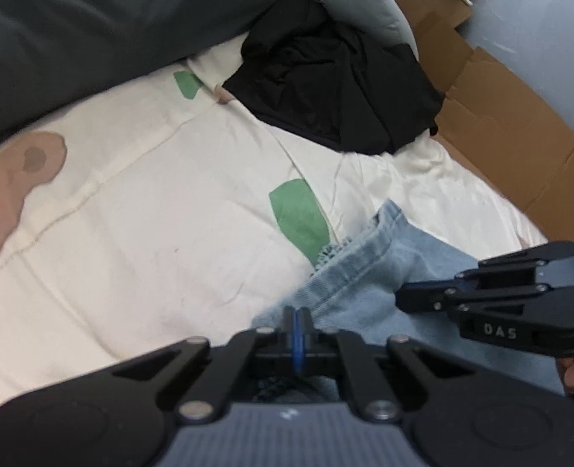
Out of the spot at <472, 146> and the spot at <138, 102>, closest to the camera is the spot at <138, 102>.
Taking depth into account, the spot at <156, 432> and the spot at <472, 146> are 28.1 in apart.
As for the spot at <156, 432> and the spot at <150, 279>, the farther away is the spot at <150, 279>.
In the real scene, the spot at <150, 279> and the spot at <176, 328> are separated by 1.3 in, point to point.
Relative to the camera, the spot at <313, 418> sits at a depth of 2.3 in.
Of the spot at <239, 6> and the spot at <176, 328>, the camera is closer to the spot at <176, 328>.
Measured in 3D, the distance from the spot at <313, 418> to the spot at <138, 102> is 12.0 in.
